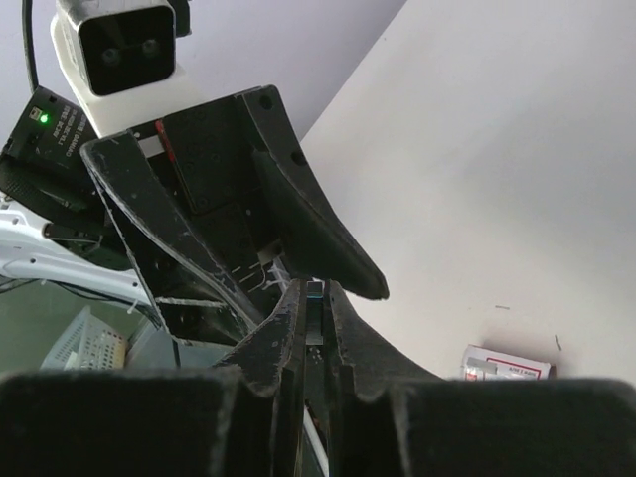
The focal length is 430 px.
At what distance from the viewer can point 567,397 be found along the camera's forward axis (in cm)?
3.3

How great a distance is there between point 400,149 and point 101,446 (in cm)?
54.2

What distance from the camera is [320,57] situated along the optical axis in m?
0.741

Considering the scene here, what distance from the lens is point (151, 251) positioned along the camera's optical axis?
0.194m

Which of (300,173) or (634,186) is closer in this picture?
(300,173)

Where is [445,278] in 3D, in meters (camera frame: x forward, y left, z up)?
(0.419, -0.126, -0.039)

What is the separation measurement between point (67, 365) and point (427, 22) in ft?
3.201

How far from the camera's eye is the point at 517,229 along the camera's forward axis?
0.386m

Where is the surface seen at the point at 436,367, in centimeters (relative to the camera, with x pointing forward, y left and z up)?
(38.8, -10.8, -11.7)

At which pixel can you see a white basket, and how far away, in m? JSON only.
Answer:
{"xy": [98, 344], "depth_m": 0.854}

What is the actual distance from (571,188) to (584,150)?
0.123 feet

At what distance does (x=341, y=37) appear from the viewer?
735mm

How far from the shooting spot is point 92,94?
191 mm

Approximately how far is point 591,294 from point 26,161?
38.9 centimetres

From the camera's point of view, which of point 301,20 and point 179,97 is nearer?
point 179,97

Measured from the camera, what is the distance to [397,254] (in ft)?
1.567

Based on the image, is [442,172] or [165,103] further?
[442,172]

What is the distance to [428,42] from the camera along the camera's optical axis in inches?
23.33
